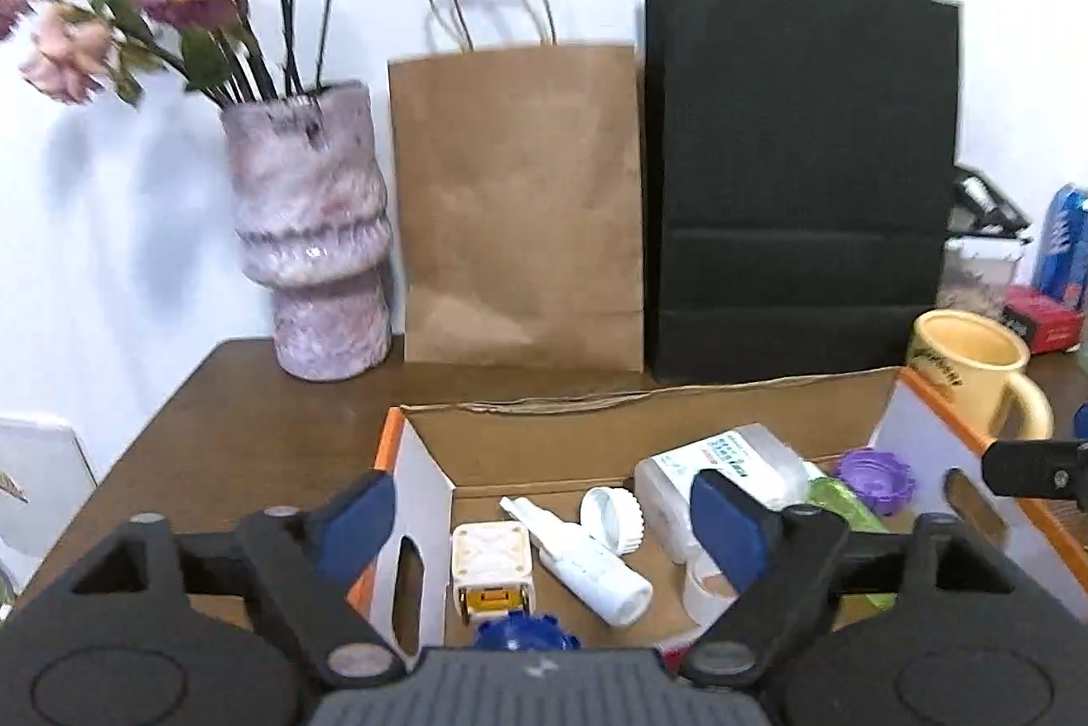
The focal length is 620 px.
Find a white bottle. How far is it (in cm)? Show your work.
Location: (581, 562)
Endpoints: (556, 576), (589, 535)
Span in the image = √((589 - 556)² + (576 - 535)²) = 53 px
Real span ≈ 2.7 cm
Distance from the camera = focal length × real span / span in the image = 620 × 2.7 / 53 = 31.6 cm
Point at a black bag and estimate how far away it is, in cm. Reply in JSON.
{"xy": [797, 101], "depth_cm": 40.2}
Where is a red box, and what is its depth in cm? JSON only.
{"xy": [1032, 315], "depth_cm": 48.6}
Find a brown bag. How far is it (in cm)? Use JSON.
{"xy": [517, 147], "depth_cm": 47.0}
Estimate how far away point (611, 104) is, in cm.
45.2
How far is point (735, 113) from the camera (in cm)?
41.0
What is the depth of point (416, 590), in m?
0.266
